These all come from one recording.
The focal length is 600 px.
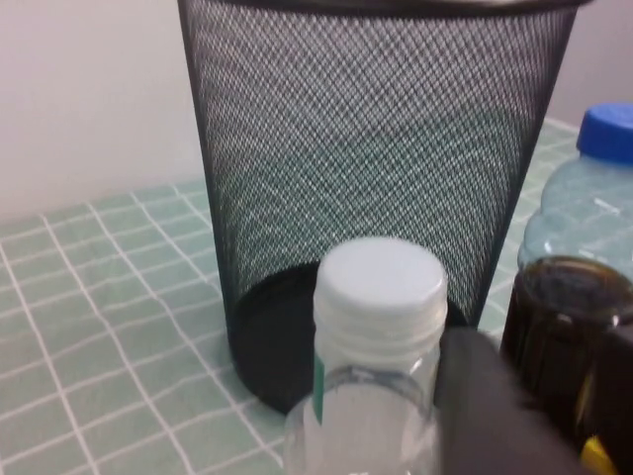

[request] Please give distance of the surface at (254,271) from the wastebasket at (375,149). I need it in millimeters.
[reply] ~124 millimetres
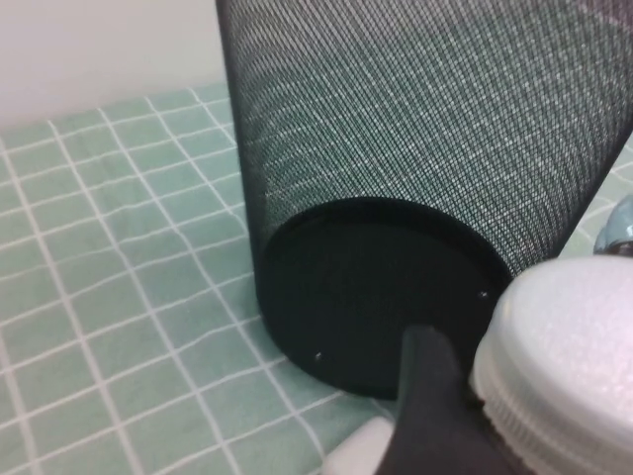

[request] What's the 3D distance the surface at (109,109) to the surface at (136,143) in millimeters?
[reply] ~72 millimetres
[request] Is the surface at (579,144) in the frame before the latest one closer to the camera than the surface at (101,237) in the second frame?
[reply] yes
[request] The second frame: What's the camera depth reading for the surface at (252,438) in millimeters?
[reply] ~350 millimetres
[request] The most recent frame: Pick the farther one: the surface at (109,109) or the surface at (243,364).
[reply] the surface at (109,109)
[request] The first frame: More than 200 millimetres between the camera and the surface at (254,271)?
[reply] yes
